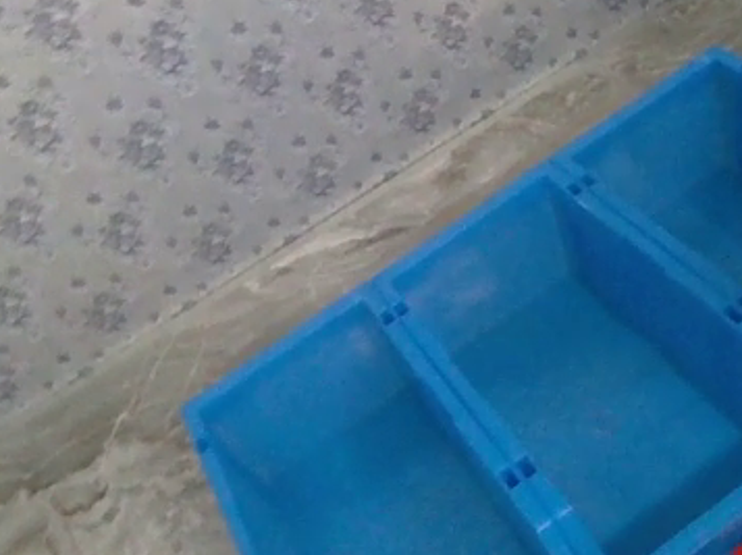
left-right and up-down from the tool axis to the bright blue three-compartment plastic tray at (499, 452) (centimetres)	right: 8.6, then down: 25.0
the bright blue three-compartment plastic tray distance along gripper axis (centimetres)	26.7
